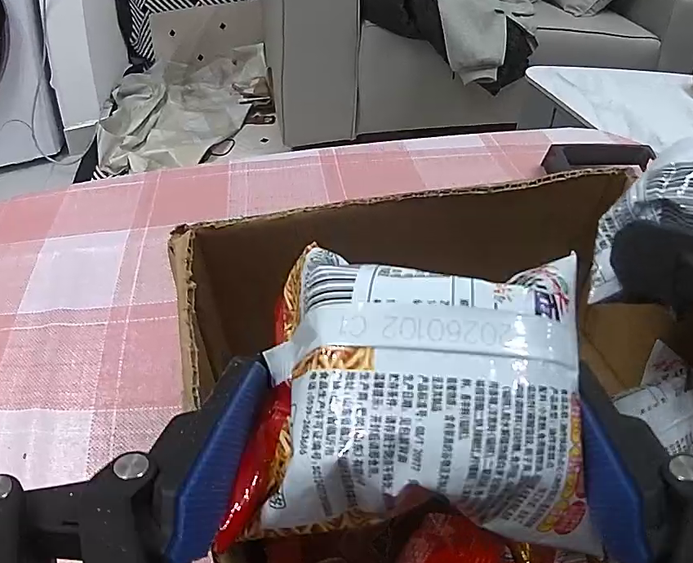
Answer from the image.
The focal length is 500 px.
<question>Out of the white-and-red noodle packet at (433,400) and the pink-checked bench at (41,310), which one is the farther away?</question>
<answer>The pink-checked bench.</answer>
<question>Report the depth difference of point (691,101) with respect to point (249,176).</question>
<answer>Roughly 54 centimetres.</answer>
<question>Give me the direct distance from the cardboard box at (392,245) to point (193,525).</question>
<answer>Roughly 18 centimetres.</answer>
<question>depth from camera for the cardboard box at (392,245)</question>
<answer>Roughly 24 centimetres.</answer>
